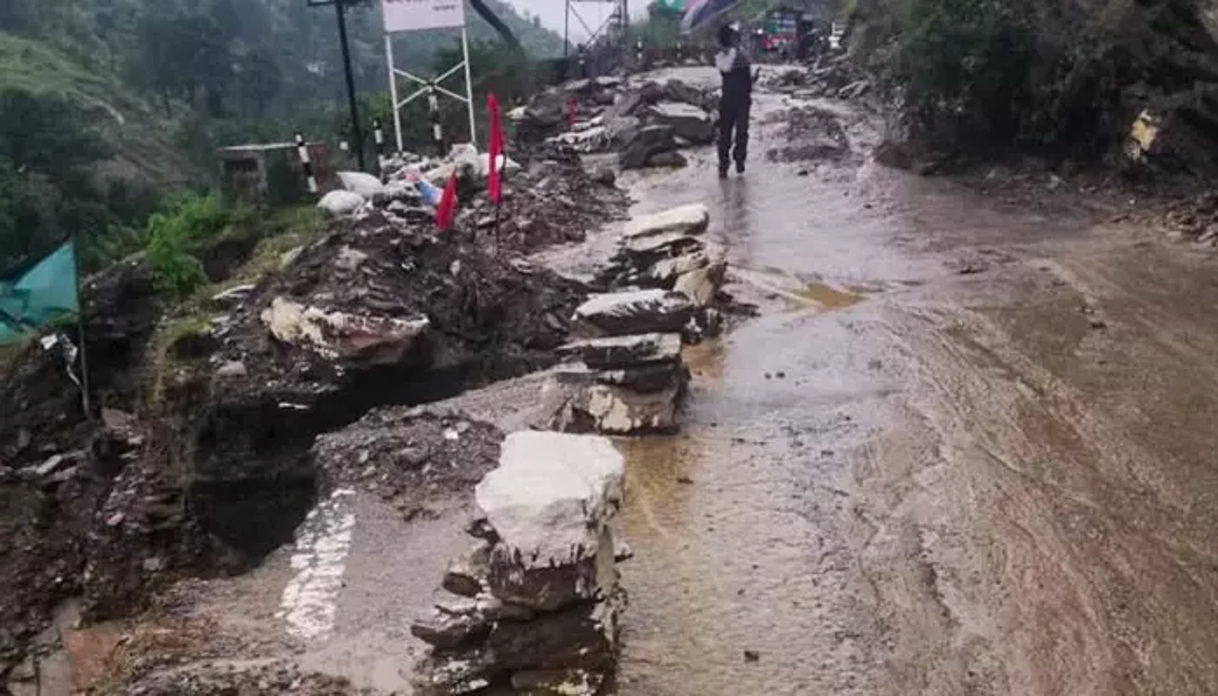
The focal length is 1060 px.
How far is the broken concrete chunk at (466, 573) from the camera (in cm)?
338.1
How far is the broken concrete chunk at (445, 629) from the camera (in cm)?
338.5
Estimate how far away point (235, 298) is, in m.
8.20
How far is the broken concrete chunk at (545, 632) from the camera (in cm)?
323.4
